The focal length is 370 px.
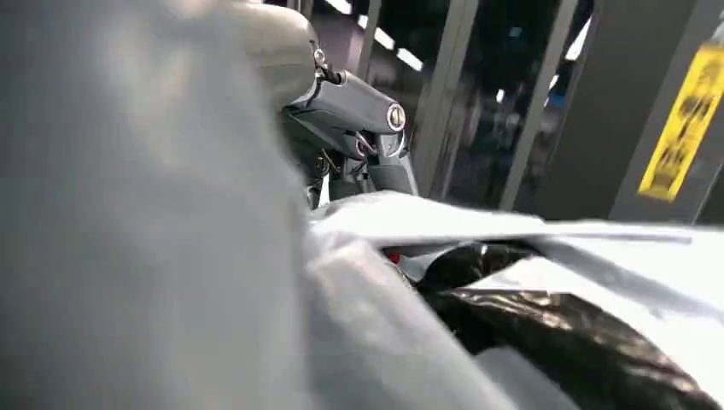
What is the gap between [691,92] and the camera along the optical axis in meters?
0.212

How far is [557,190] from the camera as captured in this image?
0.257 meters

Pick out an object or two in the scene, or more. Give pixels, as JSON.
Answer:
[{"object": "crumpled parcel", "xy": [410, 219]}]

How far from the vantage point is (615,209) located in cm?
24.1

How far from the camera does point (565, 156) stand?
0.818 feet

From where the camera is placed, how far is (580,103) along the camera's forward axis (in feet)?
0.778

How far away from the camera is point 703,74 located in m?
0.208
